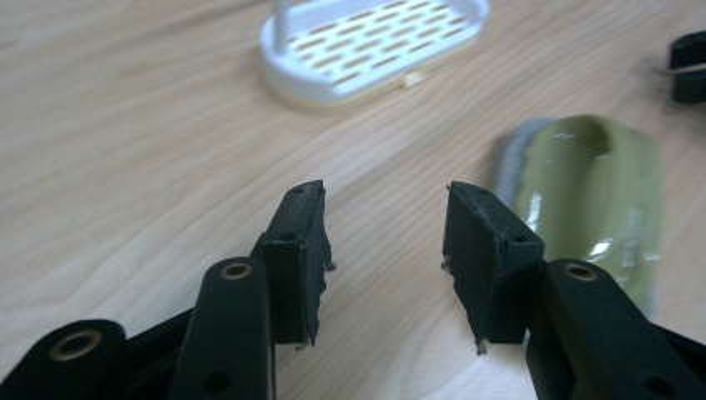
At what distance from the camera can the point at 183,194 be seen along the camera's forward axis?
0.18 metres

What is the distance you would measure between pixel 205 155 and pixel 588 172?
187 mm

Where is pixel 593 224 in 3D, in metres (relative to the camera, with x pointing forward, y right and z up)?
(0.147, 0.099, -0.010)

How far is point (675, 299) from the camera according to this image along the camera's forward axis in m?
0.19

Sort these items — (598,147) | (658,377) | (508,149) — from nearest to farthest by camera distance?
1. (658,377)
2. (598,147)
3. (508,149)

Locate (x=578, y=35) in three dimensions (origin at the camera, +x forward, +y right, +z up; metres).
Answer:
(0.298, 0.188, 0.137)

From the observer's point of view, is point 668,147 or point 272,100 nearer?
point 272,100

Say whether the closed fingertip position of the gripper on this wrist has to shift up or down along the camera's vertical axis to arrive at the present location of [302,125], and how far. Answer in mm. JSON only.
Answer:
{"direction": "up", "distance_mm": 50}

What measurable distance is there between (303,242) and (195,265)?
104 mm

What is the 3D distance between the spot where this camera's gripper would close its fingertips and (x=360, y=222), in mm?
69

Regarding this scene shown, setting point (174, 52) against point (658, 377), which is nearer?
point (658, 377)

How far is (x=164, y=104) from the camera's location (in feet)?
0.66

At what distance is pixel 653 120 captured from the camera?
0.26 m

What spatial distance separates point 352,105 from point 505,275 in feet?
0.53

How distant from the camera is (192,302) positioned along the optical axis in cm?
15.2

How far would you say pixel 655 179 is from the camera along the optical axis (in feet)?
0.53

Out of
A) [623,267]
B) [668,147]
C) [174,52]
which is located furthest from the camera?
[668,147]

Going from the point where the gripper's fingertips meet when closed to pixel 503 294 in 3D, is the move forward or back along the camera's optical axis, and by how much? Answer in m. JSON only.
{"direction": "back", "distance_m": 0.037}

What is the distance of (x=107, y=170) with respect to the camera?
0.577ft

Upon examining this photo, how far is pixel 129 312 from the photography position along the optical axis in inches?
5.78

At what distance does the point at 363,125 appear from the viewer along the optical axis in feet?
0.70

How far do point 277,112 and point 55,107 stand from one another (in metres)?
0.12

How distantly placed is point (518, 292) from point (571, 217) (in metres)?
0.10

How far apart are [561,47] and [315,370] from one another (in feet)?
0.98

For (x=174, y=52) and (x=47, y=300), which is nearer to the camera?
(x=47, y=300)

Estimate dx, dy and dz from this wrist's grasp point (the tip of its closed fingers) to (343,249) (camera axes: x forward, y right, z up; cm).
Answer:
(6.1, -1.4, -1.6)

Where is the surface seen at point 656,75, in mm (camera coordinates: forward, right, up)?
(286, 242, 99)
